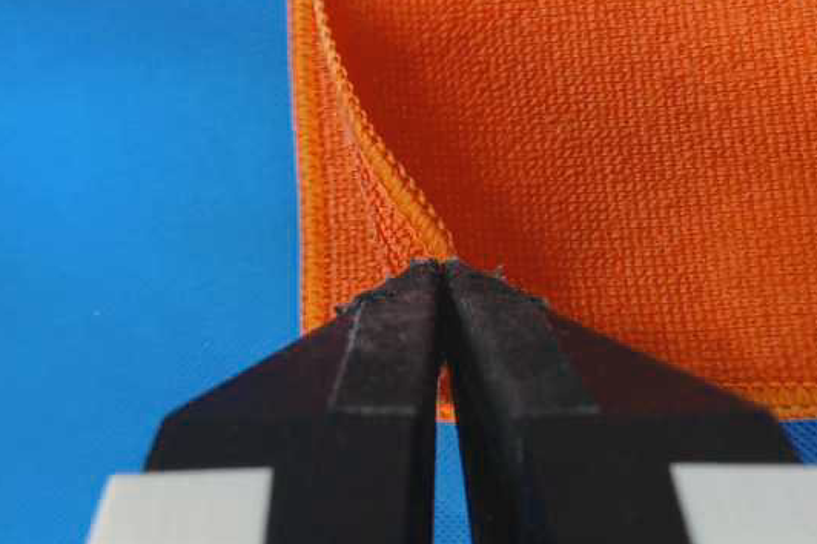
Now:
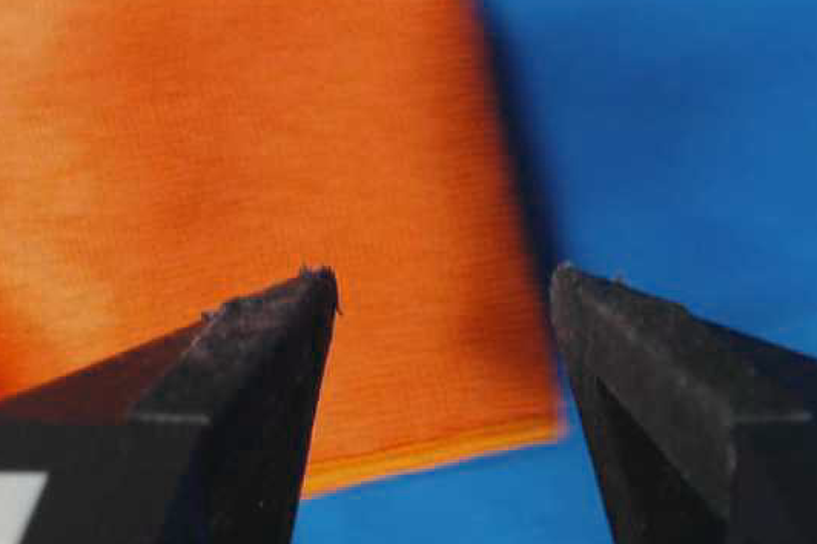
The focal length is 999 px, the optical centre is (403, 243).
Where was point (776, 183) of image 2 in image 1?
out of view
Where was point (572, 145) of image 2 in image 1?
out of view
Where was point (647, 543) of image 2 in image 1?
on the gripper
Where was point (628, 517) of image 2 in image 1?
on the gripper
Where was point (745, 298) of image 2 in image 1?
out of view
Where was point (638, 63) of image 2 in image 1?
out of view
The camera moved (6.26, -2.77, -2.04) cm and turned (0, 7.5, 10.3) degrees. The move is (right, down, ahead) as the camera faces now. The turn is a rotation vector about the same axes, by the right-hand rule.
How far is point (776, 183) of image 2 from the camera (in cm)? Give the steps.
Match in image 1: out of view, so can't triangulate
Depth ≈ 21.2 cm
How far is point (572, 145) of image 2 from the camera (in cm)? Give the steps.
Match in image 1: out of view, so can't triangulate
Depth ≈ 21.8 cm
